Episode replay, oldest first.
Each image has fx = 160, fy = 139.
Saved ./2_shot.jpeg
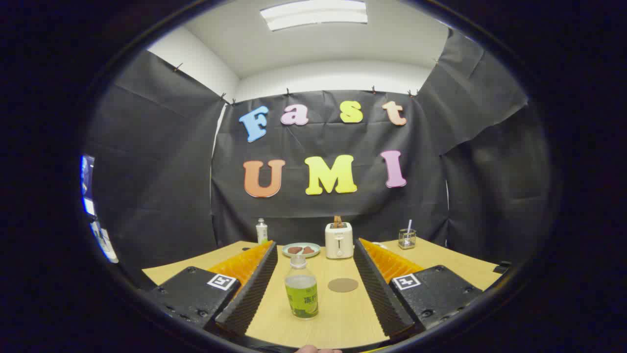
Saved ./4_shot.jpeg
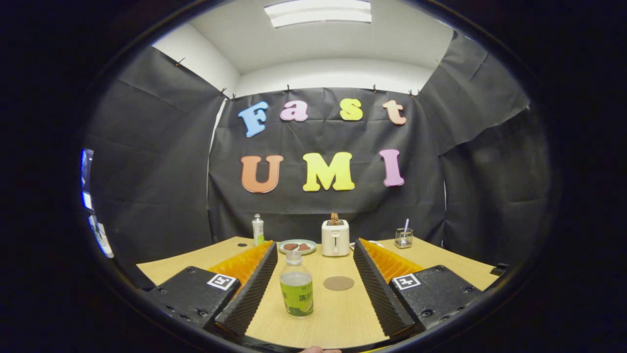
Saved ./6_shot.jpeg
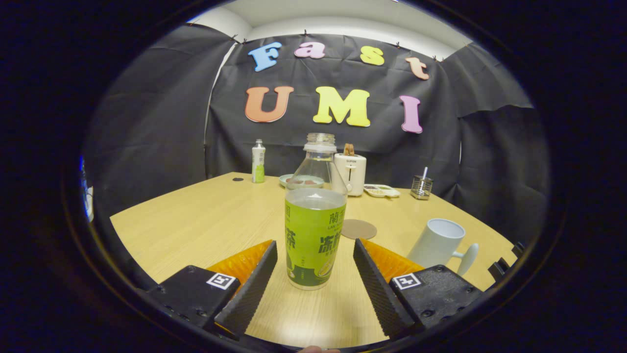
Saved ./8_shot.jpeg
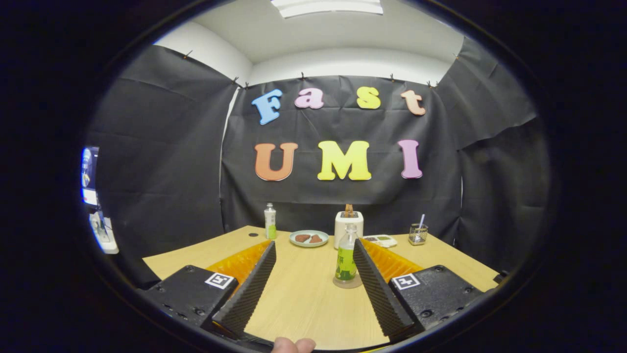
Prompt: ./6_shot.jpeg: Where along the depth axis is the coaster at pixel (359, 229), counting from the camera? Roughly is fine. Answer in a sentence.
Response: The image puts the coaster at pixel (359, 229) at a depth of 34 centimetres.

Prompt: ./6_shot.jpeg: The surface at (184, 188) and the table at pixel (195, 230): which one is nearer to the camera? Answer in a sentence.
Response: Depth-wise, of the surface at (184, 188) and the table at pixel (195, 230), the nearer is the table at pixel (195, 230).

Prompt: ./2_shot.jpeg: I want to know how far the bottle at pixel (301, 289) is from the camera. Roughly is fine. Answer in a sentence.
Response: By my estimate, the bottle at pixel (301, 289) is 22 centimetres from the camera.

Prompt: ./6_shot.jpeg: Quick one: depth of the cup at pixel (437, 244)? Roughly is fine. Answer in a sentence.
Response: The camera depth at the cup at pixel (437, 244) is 14 centimetres.

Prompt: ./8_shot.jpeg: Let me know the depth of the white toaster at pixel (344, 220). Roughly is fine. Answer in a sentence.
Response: Relative to the camera, the white toaster at pixel (344, 220) sits at a depth of 63 centimetres.

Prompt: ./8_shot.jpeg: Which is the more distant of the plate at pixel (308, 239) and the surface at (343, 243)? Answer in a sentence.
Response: Of the plate at pixel (308, 239) and the surface at (343, 243), the one sitting further away is the plate at pixel (308, 239).

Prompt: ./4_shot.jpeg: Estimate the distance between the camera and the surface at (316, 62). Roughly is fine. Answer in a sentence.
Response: The z-distance from the camera to the surface at (316, 62) is 145 centimetres.

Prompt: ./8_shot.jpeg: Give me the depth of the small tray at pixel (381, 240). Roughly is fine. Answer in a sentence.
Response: In camera coordinates, the small tray at pixel (381, 240) has a depth of 67 centimetres.

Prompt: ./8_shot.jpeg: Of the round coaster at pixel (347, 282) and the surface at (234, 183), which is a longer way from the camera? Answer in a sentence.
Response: Given the round coaster at pixel (347, 282) and the surface at (234, 183), the farther one from the lens is the surface at (234, 183).

